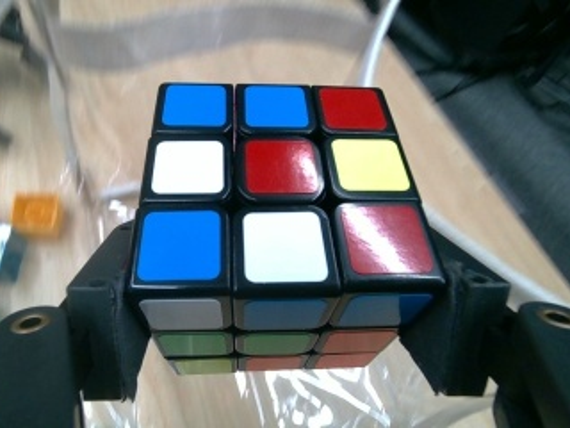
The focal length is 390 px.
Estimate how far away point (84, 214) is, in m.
0.319
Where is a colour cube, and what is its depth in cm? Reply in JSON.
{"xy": [285, 264], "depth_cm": 6.9}
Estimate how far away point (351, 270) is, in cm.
6.9
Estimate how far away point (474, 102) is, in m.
1.410
